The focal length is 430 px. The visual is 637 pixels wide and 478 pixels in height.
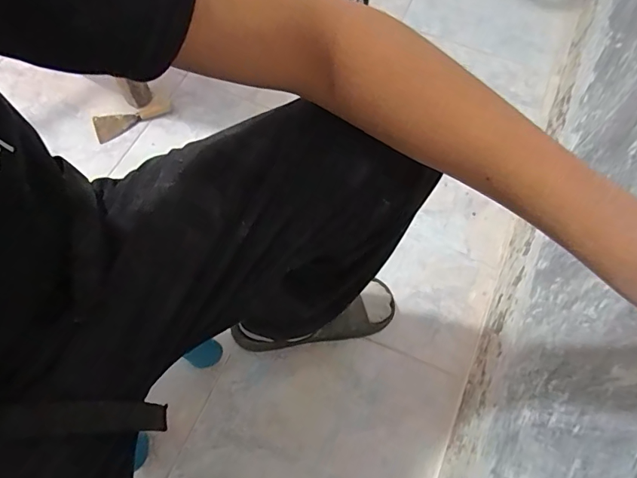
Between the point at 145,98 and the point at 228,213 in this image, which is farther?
the point at 145,98

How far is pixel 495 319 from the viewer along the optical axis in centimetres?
77.0

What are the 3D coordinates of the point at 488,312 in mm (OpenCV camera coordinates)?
(318, 138, 807)

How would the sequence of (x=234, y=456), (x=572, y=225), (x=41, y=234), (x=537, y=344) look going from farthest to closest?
(x=234, y=456)
(x=537, y=344)
(x=41, y=234)
(x=572, y=225)

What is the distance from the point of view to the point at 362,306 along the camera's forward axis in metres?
0.716

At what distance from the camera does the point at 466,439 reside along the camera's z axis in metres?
0.656

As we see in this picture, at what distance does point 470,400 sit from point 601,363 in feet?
1.035

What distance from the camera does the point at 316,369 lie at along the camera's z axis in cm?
75.3

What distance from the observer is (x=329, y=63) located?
29.0 centimetres

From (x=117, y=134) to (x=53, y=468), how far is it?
2.562ft

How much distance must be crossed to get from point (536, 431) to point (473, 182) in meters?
0.338

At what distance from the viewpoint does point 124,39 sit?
256mm

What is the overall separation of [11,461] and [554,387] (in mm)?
513

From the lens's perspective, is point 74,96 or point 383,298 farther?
point 74,96

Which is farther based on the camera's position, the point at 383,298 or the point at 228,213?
the point at 383,298

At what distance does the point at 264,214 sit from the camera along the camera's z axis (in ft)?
1.230

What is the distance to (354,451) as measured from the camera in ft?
2.293

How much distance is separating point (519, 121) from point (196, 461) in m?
0.670

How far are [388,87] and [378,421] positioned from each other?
23.64 inches

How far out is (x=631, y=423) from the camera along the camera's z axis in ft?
1.125

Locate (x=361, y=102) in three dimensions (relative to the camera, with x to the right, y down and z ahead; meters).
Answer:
(0.029, -0.093, 0.295)

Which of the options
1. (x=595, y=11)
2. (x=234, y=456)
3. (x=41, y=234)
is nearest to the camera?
(x=41, y=234)

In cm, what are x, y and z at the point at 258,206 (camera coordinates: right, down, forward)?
(-5.2, -2.8, 37.5)
